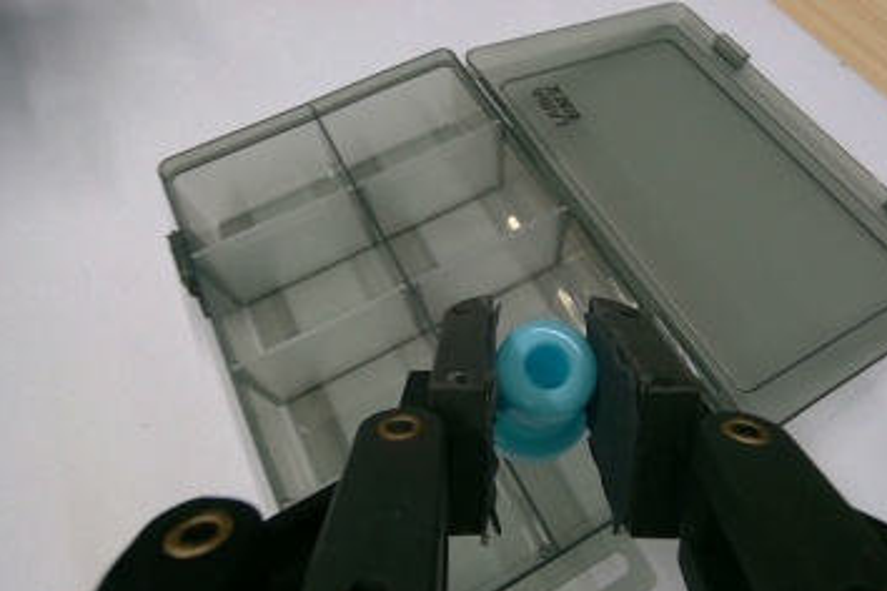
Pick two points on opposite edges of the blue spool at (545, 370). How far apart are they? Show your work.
Physical size ≈ 2.5 cm
Edge pixels: (542, 460), (548, 322)
Size in the image = √((548 − 542)² + (460 − 322)²) = 138 px
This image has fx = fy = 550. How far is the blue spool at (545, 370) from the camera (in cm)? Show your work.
Depth = focal length × physical size / size in the image = 550 × 2.5 / 138 = 10.0 cm
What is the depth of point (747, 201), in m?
0.244
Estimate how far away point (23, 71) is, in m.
0.301
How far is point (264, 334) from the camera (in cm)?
22.7
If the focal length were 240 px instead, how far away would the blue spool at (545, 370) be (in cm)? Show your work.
Depth = focal length × physical size / size in the image = 240 × 2.5 / 138 = 4.3 cm
